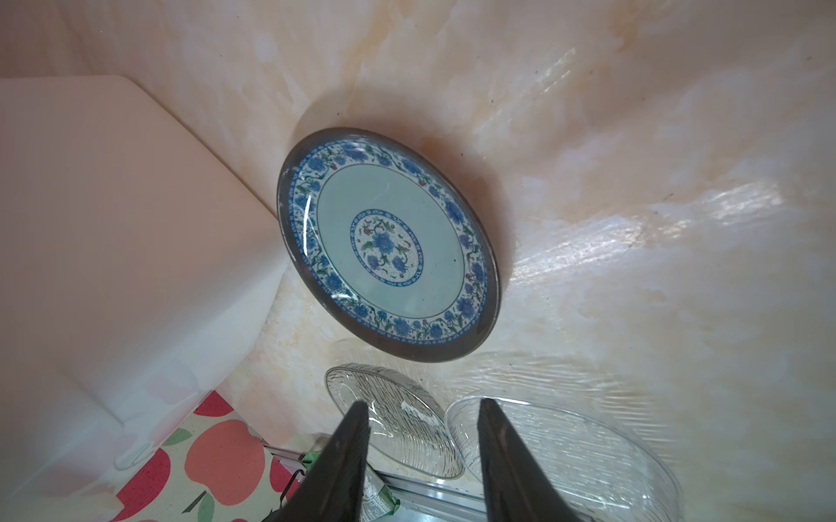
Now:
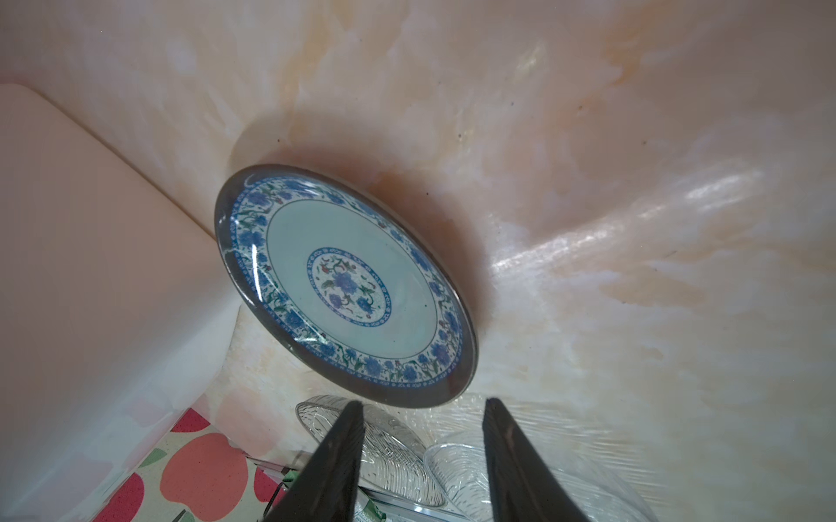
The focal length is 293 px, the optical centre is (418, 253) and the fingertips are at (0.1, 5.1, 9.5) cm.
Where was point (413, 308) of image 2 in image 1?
[442, 264]
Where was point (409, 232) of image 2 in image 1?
[449, 183]
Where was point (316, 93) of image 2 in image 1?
[375, 71]
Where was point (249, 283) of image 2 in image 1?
[298, 245]
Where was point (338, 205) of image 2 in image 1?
[385, 167]
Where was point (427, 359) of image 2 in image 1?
[452, 315]
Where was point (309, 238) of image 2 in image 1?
[355, 201]
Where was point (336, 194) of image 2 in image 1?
[385, 155]
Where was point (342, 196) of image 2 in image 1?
[390, 157]
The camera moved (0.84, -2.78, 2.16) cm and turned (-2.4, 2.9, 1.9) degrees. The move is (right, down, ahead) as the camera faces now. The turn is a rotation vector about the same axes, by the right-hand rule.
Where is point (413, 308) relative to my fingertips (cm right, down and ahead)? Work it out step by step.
In image 1: (442, 264)
Lens distortion: small
Without the rotation = (442, 264) rotated by (2.4, -2.9, -1.9) degrees = (427, 251)
Parallax in y = 251 - 308 = -57 px
Pixels from centre = 251 - 253 = -2 px
Depth = (focal length * move down - pixels from centre * move ahead) / parallax = (293 * (-2.78) - (-2) * 2.16) / (-57) = (-814.54 - (-4.32)) / (-57) = -810.22 / (-57) = 14.2 cm
Right of the camera: about -0.2 cm
Down from the camera: about 2.5 cm
Offset = (right, down, depth) - fingertips = (-0.2, 2.5, 14.2) - (0.1, 5.1, 9.5) = (-0.3, -2.6, 4.7) cm
Would closing now pinch that exact spot? no
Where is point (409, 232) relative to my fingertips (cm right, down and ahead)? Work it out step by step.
In image 1: (449, 183)
Lens distortion: small
Without the rotation = (449, 183) rotated by (2.4, -2.9, -1.9) degrees = (432, 169)
Parallax in y = 169 - 232 = -63 px
Pixels from centre = 169 - 253 = -84 px
Depth = (focal length * move down - pixels from centre * move ahead) / parallax = (293 * (-2.78) - (-84) * 2.16) / (-63) = (-814.54 - (-181.44)) / (-63) = -633.1 / (-63) = 10.0 cm
Right of the camera = (x - centre x) * depth / focal length = (409 - 418) * 10.0 / 293 = -0.3 cm
Down from the camera = (y - centre y) * depth / focal length = (232 - 253) * 10.0 / 293 = -0.7 cm
Offset = (right, down, depth) - fingertips = (-0.3, -0.7, 10.0) - (0.1, 5.1, 9.5) = (-0.4, -5.8, 0.5) cm
Would closing now pinch that exact spot? no
